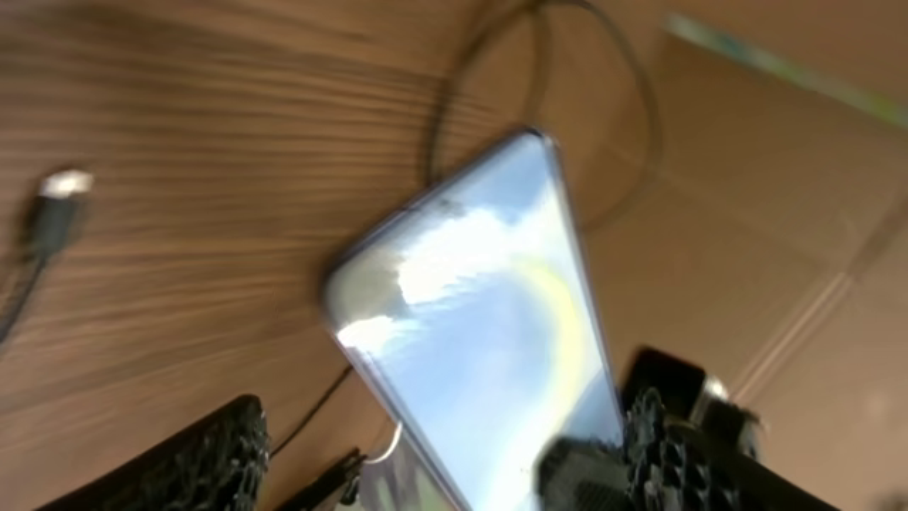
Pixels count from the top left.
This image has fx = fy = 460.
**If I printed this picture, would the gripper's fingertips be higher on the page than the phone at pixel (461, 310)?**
No.

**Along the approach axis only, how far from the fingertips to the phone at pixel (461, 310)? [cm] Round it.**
Estimated 3 cm.

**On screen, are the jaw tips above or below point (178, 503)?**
The jaw tips appear above point (178, 503) in the image.

